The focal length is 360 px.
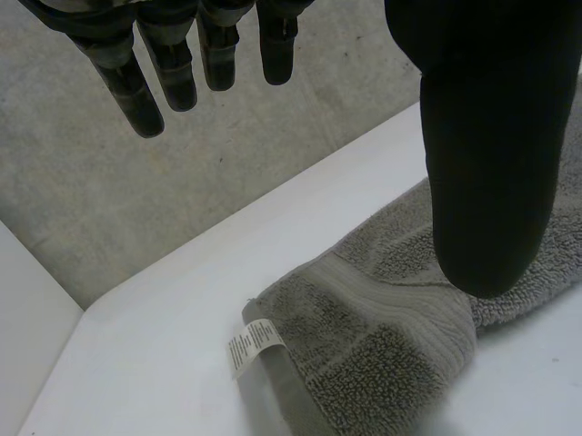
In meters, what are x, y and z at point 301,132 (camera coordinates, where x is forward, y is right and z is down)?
(0.690, 0.018, -0.172)

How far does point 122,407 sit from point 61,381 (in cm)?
16.4

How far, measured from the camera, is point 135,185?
62.8 centimetres

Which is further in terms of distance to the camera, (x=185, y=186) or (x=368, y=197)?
(x=185, y=186)

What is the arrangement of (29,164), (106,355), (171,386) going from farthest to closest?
1. (29,164)
2. (106,355)
3. (171,386)

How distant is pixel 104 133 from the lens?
1.950 ft

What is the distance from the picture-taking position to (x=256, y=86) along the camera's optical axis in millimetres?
646

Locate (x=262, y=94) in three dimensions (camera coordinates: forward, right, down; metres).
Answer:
(0.651, -0.054, -0.233)

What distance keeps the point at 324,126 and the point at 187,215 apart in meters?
0.313

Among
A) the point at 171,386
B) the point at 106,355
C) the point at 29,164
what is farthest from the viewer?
the point at 29,164

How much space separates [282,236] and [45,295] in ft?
1.297

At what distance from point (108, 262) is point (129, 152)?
20.6 cm

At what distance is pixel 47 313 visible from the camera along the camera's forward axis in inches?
21.41

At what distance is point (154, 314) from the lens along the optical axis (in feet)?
1.593

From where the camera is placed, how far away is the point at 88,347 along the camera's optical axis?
49.5 centimetres

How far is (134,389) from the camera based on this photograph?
35.9 cm

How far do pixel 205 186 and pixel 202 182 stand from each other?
11 mm

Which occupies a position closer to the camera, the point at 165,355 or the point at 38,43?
the point at 165,355

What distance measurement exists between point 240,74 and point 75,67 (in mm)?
263

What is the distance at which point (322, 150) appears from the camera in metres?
0.709

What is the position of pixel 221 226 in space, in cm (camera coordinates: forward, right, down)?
(65.6, -12.9, 1.0)

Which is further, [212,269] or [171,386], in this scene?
[212,269]

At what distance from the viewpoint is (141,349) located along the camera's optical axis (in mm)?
421
